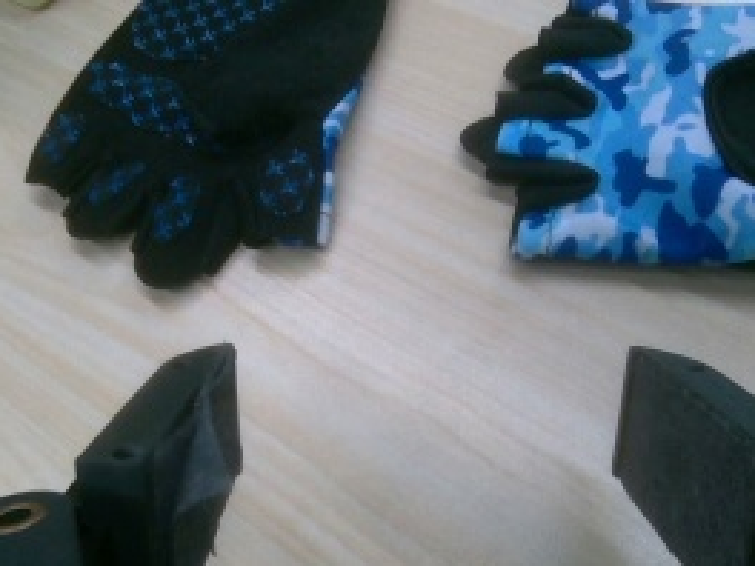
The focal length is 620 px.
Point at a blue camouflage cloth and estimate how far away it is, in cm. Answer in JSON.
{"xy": [673, 212], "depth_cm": 14.3}
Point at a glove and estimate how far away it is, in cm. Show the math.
Pixel: (187, 144)
Edges: (38, 142), (336, 142)
Apparent size = 336 − 38 = 298 px
Actual size ≈ 8.4 cm
Distance from the camera = focal length × actual size ÷ apparent size = 620 × 8.4 ÷ 298 = 17.5 cm
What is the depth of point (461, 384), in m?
0.135
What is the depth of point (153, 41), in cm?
18.7
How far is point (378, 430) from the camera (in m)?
0.133
